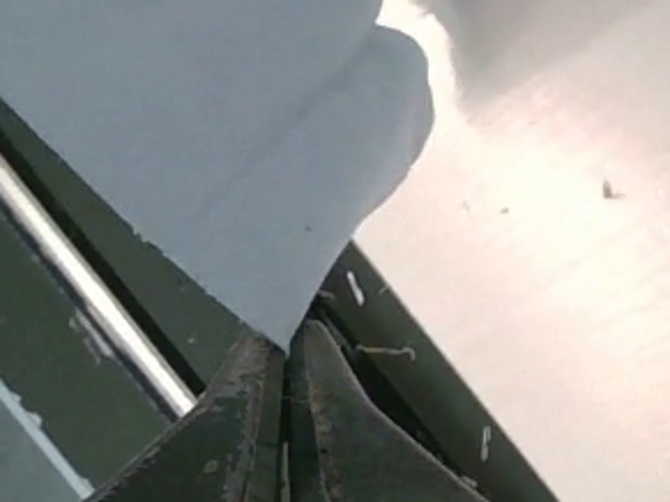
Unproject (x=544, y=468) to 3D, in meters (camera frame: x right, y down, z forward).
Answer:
(0.061, 0.063, 0.293)

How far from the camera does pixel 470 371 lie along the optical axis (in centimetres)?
28.9

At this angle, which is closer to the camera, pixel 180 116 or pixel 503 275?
pixel 180 116

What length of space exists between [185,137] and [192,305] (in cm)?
18.7

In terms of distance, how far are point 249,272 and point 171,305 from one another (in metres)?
0.192

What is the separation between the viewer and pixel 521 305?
0.897 ft

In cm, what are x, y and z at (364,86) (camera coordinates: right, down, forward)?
(0.5, -2.8, 16.7)

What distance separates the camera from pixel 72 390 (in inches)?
14.00

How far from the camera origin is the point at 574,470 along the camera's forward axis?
289 mm

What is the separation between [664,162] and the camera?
0.792 feet

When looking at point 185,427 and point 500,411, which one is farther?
point 500,411

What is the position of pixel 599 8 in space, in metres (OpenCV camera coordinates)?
(0.062, -0.057, 0.233)

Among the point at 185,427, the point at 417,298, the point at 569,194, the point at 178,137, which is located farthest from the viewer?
the point at 417,298

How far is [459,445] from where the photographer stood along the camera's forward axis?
0.312 metres

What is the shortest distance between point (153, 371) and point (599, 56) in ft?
0.598

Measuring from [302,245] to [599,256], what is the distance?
0.135 m

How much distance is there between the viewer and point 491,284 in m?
0.275

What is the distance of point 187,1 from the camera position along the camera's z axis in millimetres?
148

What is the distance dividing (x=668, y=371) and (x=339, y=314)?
0.321ft

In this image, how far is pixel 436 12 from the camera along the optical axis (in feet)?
0.817

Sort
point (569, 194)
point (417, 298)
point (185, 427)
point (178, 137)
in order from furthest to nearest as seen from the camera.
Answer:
point (417, 298)
point (569, 194)
point (178, 137)
point (185, 427)
